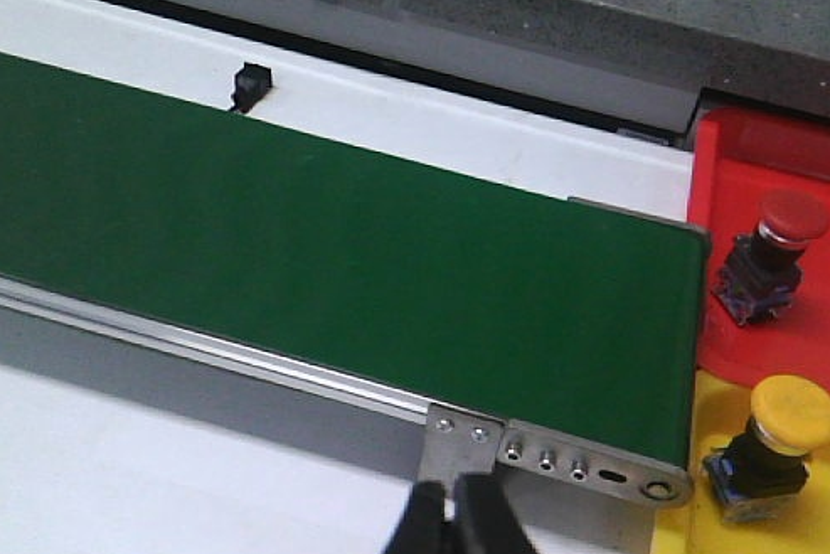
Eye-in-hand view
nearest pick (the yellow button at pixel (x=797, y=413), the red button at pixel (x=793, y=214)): the yellow button
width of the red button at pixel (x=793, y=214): 1.4 in
